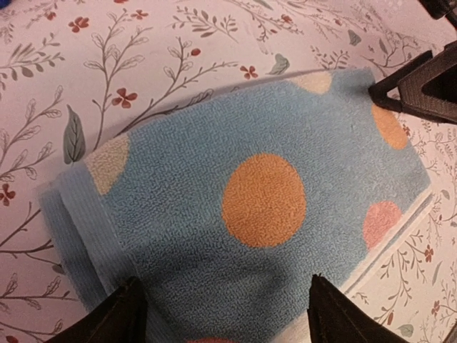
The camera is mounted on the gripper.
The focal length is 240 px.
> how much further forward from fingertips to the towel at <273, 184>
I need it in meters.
0.042
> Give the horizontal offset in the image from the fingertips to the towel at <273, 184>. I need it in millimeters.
23 to the right
